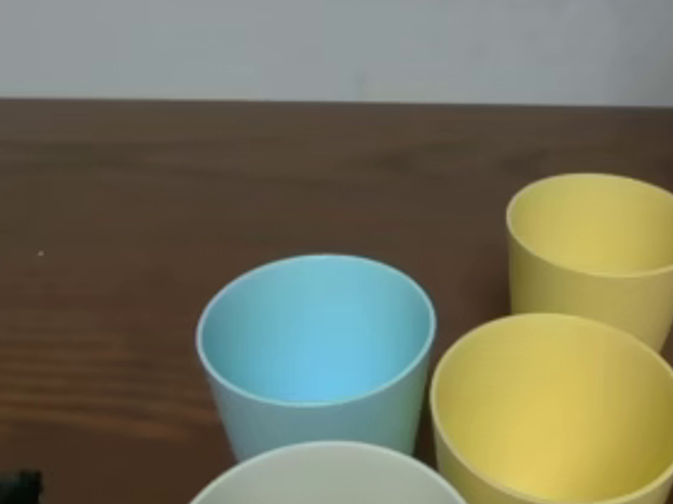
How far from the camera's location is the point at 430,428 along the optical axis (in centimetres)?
30.6

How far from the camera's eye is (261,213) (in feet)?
1.567

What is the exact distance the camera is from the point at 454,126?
1.858 feet

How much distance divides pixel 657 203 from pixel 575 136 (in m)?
0.247

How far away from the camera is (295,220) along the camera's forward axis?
0.468 meters

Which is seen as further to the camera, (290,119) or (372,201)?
(290,119)

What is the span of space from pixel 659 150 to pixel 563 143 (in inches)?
2.60

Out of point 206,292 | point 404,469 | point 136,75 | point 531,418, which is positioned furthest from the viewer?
point 136,75

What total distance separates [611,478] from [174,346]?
212mm

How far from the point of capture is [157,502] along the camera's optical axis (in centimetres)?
30.7

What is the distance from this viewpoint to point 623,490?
0.817 feet

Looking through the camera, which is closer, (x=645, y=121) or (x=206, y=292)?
(x=206, y=292)

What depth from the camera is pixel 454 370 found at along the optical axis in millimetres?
245

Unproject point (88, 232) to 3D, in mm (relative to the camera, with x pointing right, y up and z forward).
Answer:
(-143, 12, 468)

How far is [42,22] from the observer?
600mm

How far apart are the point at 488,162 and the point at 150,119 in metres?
0.255

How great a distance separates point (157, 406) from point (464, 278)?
0.550 ft

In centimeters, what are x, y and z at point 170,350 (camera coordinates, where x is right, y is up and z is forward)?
(-7.8, -4.6, 37.9)

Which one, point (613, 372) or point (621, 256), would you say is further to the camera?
point (621, 256)

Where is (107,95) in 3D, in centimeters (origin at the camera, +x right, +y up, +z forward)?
(-17.8, 12.4, 62.8)

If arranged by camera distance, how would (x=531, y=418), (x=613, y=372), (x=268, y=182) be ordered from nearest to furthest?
(x=613, y=372), (x=531, y=418), (x=268, y=182)

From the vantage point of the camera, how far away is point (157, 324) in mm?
395
